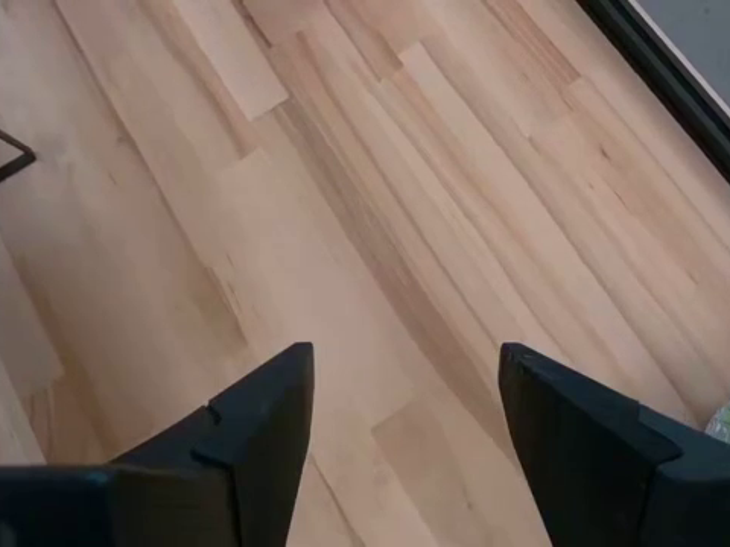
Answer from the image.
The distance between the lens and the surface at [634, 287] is three hundred seventy-seven millimetres.
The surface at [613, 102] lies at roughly four hundred six millimetres from the camera.
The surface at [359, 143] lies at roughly four hundred fifteen millimetres from the camera.
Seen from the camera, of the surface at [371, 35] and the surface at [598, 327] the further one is the surface at [371, 35].
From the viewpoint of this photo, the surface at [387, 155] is four hundred eleven millimetres away.
